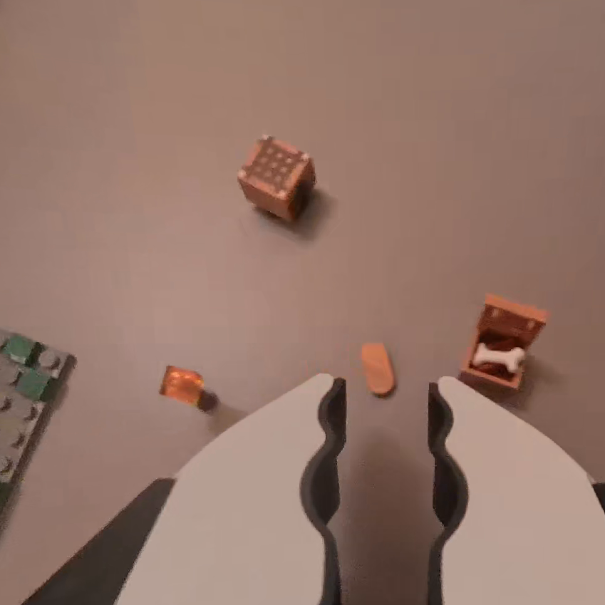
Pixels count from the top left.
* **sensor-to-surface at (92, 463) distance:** 0.17 meters.
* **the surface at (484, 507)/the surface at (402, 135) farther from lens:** The surface at (402, 135).
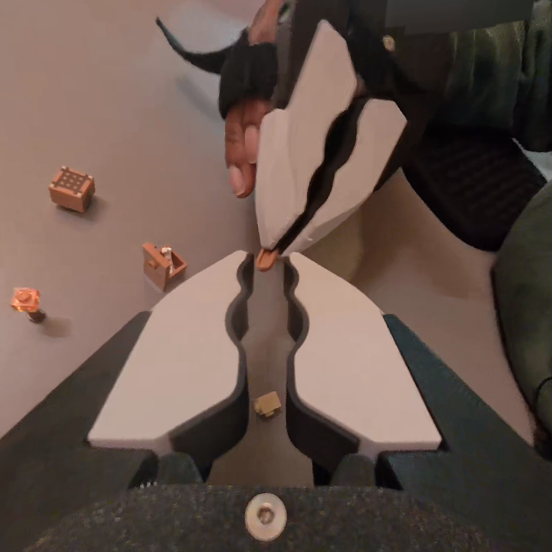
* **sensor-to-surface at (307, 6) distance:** 0.13 meters.
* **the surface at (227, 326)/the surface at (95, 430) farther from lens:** The surface at (227, 326).
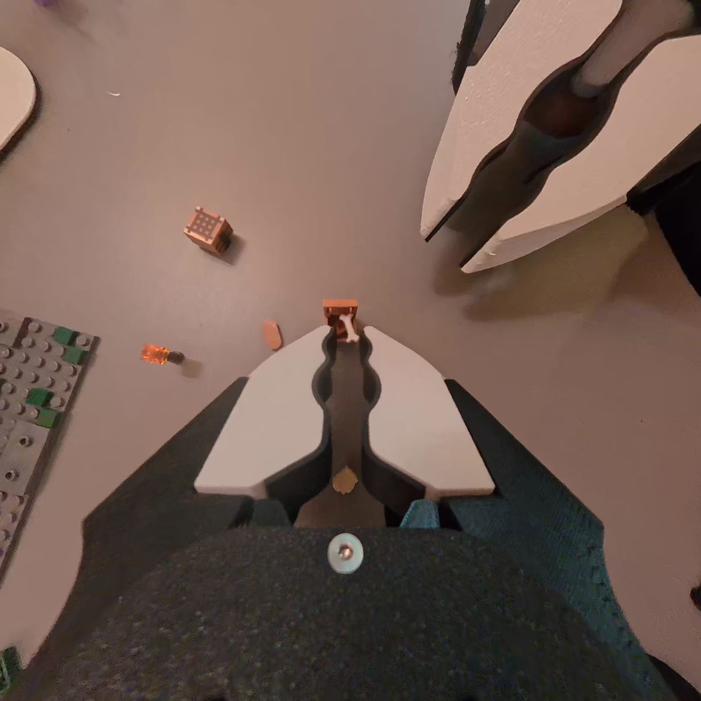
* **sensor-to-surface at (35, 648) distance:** 0.14 meters.
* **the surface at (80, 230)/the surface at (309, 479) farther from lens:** The surface at (80, 230).
